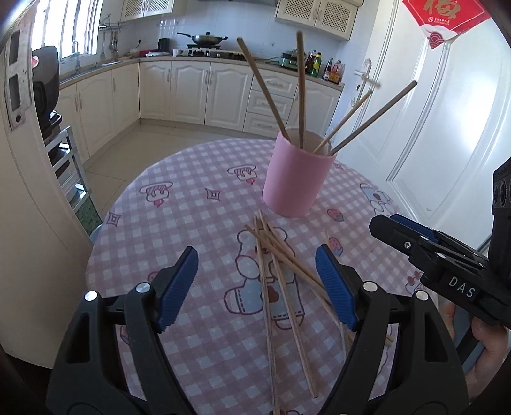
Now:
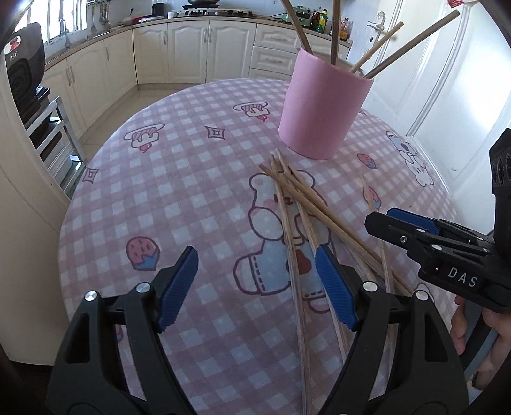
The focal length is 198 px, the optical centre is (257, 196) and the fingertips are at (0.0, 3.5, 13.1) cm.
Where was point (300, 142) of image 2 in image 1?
[277, 204]
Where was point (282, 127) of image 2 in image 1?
[265, 192]
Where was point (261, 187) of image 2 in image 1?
[245, 240]
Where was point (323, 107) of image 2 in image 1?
[294, 180]
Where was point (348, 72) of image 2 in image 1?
[313, 153]
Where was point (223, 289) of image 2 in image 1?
[216, 309]
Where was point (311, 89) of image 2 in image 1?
[285, 167]
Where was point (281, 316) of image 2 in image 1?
[255, 329]
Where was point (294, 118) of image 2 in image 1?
[273, 187]
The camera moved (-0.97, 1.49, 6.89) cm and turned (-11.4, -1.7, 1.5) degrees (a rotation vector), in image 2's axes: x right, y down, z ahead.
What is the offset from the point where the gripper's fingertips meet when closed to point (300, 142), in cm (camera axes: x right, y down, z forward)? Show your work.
Same point in image 1: (277, 204)
Lens distortion: too large to triangulate
Depth ≈ 20.6 cm
Right of the camera ≈ 4.7 cm
Down from the camera ≈ -5.9 cm
From the fingertips = (right, down, depth) - fingertips = (4.7, -5.9, 20.6) - (0.0, 3.5, 13.1) = (4.7, -9.4, 7.5) cm
If I closed now, would that point be between the fingertips? no
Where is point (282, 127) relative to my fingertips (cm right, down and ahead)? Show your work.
Same point in image 1: (265, 192)
Lens distortion: too large to triangulate
Depth ≈ 22.0 cm
Right of the camera ≈ 3.0 cm
Down from the camera ≈ -8.1 cm
From the fingertips = (right, down, depth) - fingertips = (3.0, -8.1, 22.0) - (0.0, 3.5, 13.1) = (3.0, -11.6, 8.9) cm
If I closed now, would that point be between the fingertips? no
